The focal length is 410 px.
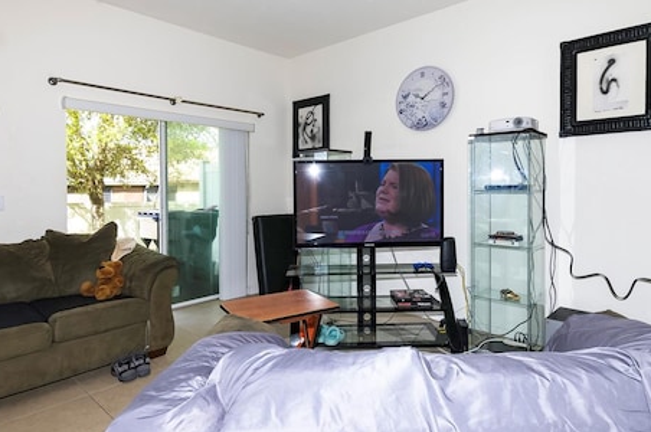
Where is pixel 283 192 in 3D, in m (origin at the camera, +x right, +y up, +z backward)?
(-0.50, 0.29, -4.89)

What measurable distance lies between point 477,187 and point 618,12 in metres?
1.43

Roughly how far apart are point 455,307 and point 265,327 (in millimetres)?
2397

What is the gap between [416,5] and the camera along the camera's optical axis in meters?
3.38

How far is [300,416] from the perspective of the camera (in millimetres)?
720

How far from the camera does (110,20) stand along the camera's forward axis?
3430 mm

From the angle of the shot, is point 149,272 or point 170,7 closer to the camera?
point 149,272

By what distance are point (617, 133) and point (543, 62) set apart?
0.72 m

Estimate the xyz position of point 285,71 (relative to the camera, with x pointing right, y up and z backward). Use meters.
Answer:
(-0.47, 1.72, -4.84)

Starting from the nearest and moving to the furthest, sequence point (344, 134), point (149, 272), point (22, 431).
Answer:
point (22, 431), point (149, 272), point (344, 134)

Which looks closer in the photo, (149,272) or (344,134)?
(149,272)

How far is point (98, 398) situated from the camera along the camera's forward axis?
98.2 inches

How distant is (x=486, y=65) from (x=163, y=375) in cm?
326

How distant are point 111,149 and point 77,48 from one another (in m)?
0.90

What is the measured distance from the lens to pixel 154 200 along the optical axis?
13.4 feet

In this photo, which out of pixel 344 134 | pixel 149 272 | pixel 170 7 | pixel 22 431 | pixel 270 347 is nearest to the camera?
pixel 270 347

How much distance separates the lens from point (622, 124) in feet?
8.54

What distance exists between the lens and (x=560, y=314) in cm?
270

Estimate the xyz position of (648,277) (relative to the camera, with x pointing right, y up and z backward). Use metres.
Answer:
(2.04, -0.38, -2.60)

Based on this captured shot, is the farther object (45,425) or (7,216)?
(7,216)

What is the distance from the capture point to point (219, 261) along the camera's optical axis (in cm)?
445

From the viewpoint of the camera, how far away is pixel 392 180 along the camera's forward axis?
10.1 ft

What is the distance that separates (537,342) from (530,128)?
4.98 feet
